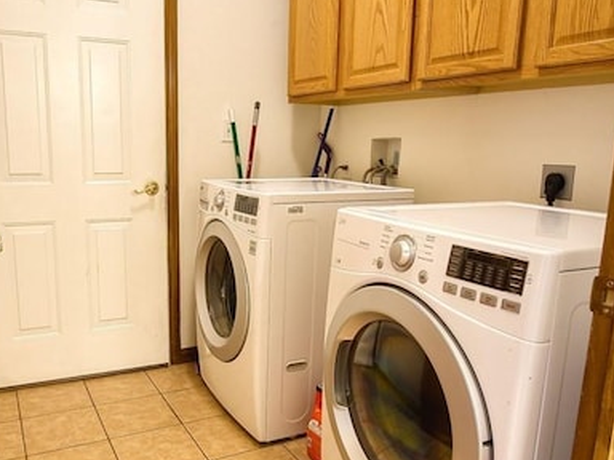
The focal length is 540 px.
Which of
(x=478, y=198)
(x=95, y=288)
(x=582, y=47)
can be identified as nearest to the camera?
(x=582, y=47)

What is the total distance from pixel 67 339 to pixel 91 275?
328mm

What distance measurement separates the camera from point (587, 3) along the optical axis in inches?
55.4

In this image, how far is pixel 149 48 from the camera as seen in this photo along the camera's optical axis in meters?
2.48

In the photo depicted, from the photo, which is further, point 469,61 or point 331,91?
point 331,91

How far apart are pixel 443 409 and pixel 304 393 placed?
37.4 inches

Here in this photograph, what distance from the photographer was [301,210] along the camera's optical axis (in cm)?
195

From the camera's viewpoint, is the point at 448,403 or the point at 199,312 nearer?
the point at 448,403

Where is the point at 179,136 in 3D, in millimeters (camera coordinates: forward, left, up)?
(2590, 618, 449)

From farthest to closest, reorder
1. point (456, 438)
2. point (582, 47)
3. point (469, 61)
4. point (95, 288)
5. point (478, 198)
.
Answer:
point (95, 288), point (478, 198), point (469, 61), point (582, 47), point (456, 438)

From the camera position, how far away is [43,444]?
77.6 inches

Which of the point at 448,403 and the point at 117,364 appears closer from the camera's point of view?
the point at 448,403

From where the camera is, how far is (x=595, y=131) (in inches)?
66.4

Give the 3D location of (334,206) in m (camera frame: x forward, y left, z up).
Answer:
(2.02, -0.10, 0.08)

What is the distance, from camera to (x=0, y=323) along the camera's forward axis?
2319 mm

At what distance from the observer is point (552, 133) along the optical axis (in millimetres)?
1813

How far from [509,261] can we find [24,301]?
7.03 feet

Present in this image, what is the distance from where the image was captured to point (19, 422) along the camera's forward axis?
6.95 feet

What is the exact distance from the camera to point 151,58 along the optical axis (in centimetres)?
249

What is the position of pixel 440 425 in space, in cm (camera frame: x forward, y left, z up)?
(124, -30, -45)

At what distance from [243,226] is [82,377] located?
4.12 ft

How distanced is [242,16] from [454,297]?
2047 mm

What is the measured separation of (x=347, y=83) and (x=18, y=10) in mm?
1394
